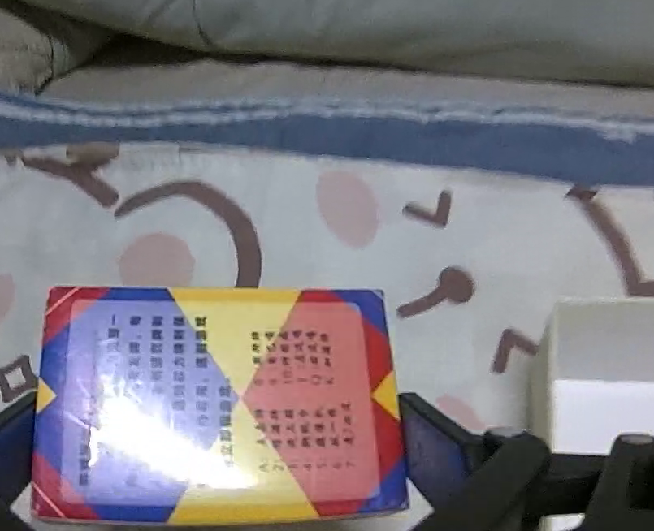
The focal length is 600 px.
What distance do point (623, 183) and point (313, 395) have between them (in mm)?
284

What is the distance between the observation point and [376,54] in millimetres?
459

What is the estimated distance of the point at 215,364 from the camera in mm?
124

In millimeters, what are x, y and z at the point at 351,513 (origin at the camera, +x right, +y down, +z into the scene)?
(6, 50, 116)

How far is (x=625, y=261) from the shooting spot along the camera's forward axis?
0.284m

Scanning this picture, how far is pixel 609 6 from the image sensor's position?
41.0cm

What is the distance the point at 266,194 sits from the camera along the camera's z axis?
1.032ft

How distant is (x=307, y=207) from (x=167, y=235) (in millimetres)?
75

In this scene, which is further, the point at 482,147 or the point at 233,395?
the point at 482,147

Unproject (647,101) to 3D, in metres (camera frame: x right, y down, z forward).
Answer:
(0.259, -0.125, 0.419)

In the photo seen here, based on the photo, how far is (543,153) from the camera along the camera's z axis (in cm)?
35.4

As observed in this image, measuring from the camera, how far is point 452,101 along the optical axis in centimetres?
42.3

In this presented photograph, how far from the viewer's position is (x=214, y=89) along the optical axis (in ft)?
1.540

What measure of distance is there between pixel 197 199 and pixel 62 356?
0.209m

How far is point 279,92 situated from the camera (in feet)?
1.498

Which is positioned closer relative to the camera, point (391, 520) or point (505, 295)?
point (391, 520)

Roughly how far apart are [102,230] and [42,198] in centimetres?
5.8

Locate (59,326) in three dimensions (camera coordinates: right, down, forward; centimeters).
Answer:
(-5.7, 1.3, 12.0)

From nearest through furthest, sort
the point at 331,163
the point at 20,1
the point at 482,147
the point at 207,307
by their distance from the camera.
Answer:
the point at 207,307 < the point at 331,163 < the point at 482,147 < the point at 20,1

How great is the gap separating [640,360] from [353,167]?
17.6 centimetres

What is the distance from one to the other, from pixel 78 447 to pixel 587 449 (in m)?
0.211

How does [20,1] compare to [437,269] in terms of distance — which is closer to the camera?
[437,269]

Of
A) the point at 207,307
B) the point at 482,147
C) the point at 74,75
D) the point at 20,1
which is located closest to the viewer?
the point at 207,307
